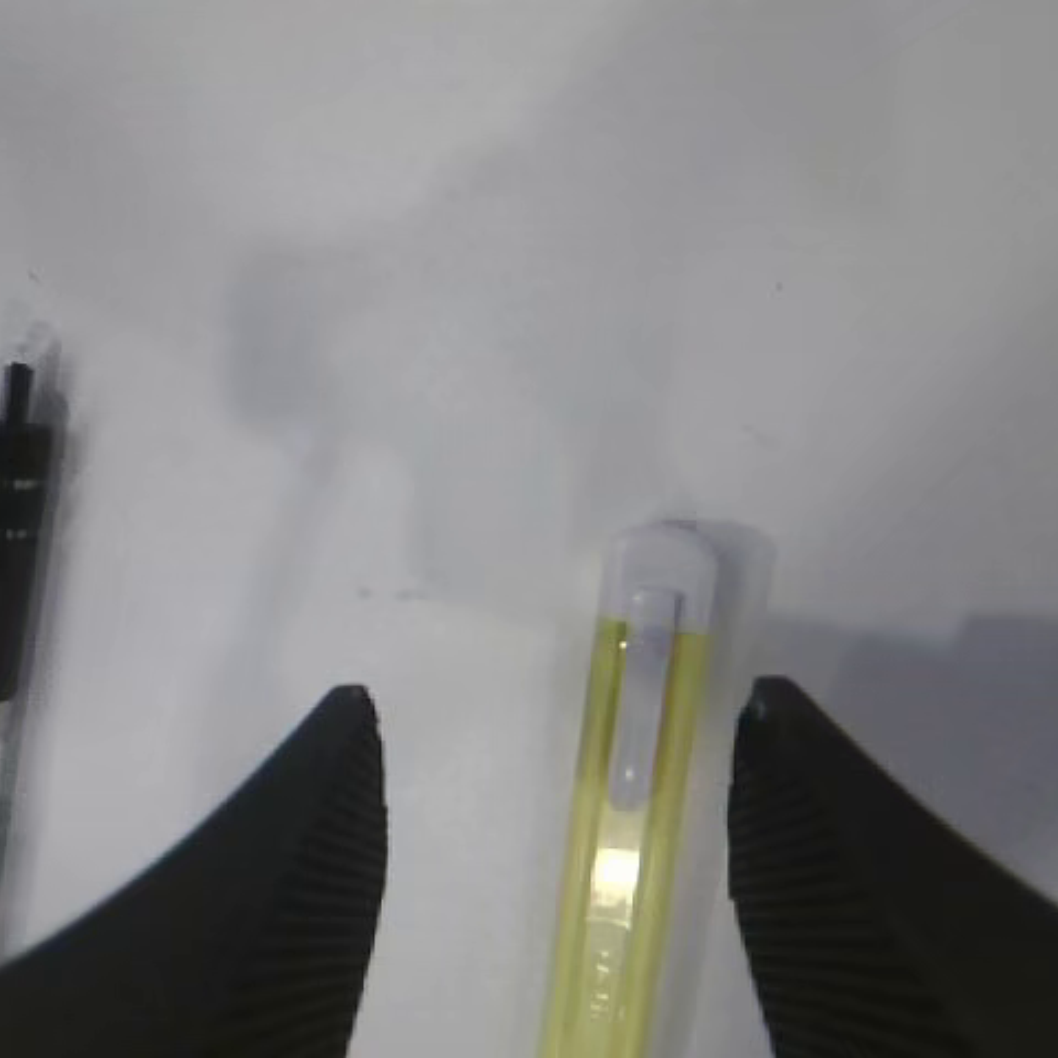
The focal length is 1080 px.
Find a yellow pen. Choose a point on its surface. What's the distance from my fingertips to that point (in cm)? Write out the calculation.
Where the fingertips would meet: at (548, 713), depth ≈ 12.1 cm
Yellow pen: at (660, 567), depth ≈ 14.7 cm
Ahead = object depth - fingertip depth = 14.7 - 12.1 = 2.6 cm
Right of the fingertips ≈ 1.5 cm
Down from the fingertips ≈ -1.4 cm
Distance = sqrt(ahead^2 + right^2 + down^2) = sqrt(2.6^2 + 1.5^2 + (-1.4)^2) = 3.3 cm
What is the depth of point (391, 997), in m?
0.165
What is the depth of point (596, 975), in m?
0.154
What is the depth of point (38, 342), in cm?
16.8
